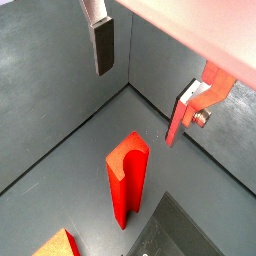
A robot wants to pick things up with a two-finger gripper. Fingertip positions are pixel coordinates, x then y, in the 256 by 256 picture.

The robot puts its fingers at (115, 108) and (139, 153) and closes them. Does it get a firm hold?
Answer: No

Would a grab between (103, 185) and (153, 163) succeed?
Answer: Yes

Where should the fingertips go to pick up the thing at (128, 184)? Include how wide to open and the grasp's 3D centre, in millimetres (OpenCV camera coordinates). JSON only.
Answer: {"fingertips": [[96, 158], [159, 186]], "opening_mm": 85, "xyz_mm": [2, 40, 197]}

